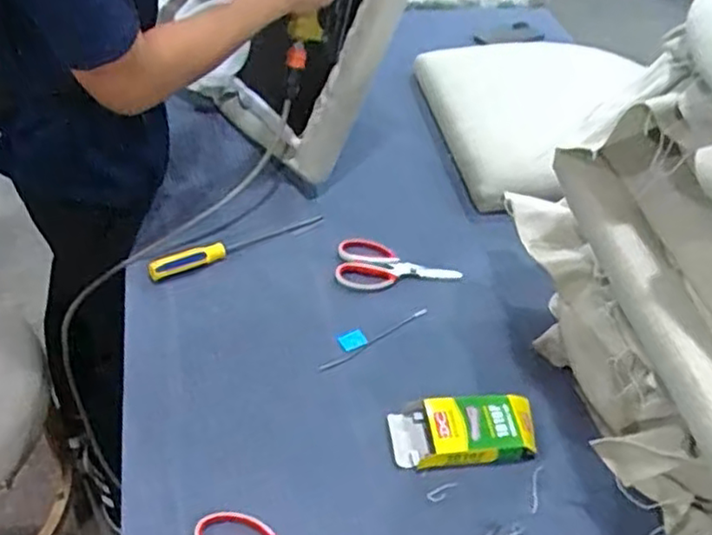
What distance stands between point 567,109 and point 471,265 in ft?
1.188

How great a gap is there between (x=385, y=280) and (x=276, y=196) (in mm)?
239

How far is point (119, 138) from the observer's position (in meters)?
0.960

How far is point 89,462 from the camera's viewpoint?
5.133ft

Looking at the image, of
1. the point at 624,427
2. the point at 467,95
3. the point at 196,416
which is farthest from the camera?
the point at 467,95

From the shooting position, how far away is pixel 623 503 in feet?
2.662

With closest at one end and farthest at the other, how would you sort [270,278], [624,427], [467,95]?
[624,427] → [270,278] → [467,95]

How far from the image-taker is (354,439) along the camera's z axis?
34.26 inches

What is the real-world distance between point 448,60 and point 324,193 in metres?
0.434

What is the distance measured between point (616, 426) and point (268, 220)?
1.955ft

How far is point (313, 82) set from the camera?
1052 mm

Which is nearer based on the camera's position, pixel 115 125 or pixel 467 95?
pixel 115 125

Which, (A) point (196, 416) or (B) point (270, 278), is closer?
(A) point (196, 416)

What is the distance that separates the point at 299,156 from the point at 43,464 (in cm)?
85.3

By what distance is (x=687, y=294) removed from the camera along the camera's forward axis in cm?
69.0

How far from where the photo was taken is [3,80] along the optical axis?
897 mm

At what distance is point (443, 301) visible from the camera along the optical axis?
3.347 feet

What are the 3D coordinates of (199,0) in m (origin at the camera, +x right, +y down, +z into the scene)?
(-0.280, -0.476, 1.233)

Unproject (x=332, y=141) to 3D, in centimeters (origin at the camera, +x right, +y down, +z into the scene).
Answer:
(-3.7, -20.4, 112.0)

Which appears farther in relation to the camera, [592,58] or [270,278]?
[592,58]

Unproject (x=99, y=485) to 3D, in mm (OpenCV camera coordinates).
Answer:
(-587, 499, 1562)

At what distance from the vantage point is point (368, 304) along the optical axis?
3.293 feet

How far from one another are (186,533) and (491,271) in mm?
579
